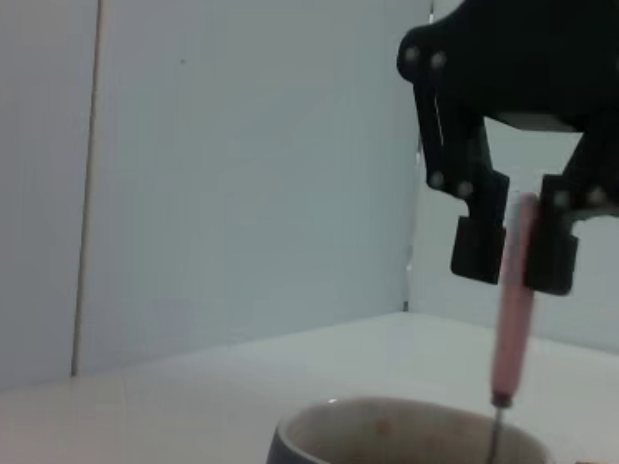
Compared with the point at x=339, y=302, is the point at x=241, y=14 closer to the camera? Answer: yes
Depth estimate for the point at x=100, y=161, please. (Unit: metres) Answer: approx. 0.655m
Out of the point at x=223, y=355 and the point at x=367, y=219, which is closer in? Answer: the point at x=223, y=355
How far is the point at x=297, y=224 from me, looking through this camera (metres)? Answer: approx. 0.835m
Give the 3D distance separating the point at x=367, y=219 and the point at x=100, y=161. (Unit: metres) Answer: approx. 0.323m
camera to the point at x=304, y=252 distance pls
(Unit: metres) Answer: approx. 0.848m
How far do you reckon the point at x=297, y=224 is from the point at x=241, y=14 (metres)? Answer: approx. 0.187m
